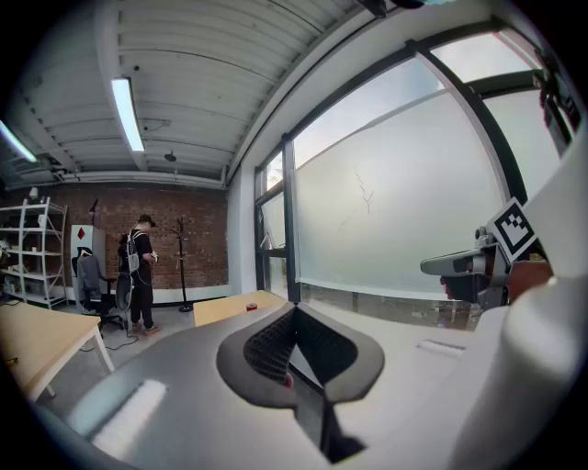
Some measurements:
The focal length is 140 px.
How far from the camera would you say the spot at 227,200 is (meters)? 3.044m
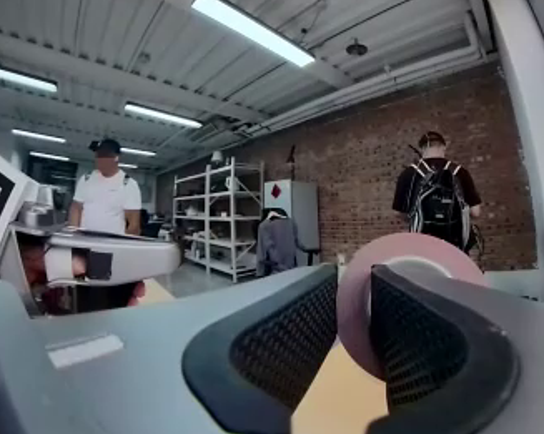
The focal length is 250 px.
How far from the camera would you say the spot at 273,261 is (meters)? 2.756m
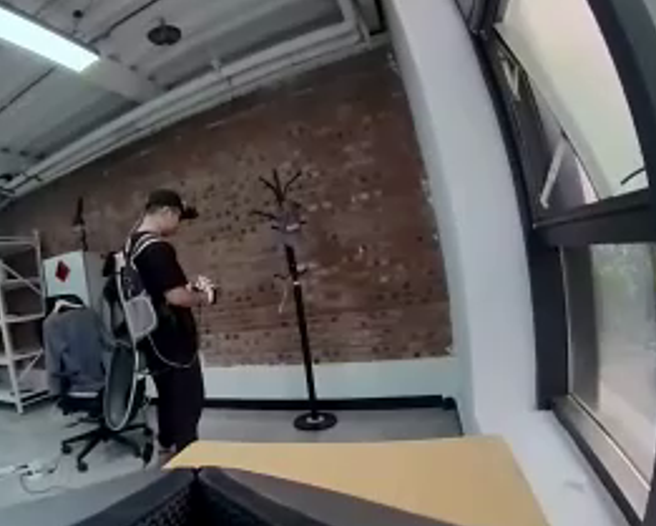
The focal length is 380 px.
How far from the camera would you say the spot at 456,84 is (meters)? 1.509m
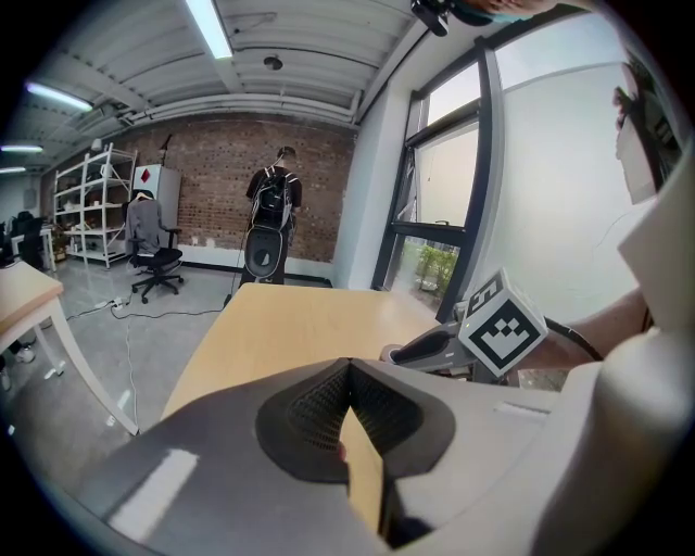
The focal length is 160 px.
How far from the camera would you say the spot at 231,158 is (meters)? 1.786m
